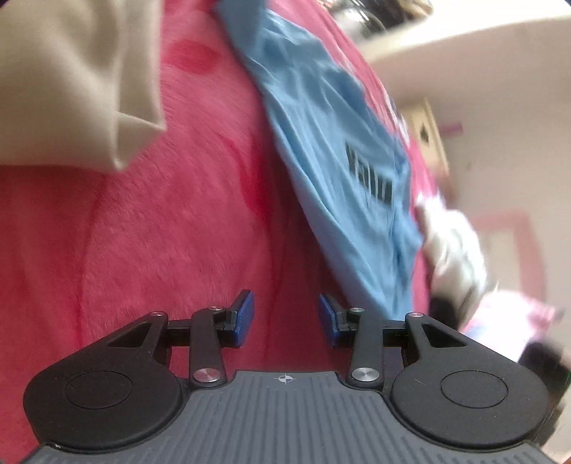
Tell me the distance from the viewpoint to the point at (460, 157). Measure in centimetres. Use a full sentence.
The distance from the camera to the point at (460, 157) is 148 centimetres.
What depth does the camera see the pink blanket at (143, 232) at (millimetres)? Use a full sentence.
The range from the camera to the pink blanket at (143, 232) is 118 millimetres.
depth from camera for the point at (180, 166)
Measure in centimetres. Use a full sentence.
The camera is separated from the point at (180, 166) by 14 centimetres.
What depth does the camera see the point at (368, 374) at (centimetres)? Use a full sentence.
In this image, the depth of the point at (368, 374) is roughly 6 centimetres.
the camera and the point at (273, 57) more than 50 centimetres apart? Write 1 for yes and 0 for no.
0
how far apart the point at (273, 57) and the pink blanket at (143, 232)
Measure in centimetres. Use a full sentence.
The distance of the point at (273, 57) from the pink blanket at (143, 232) is about 20 centimetres.
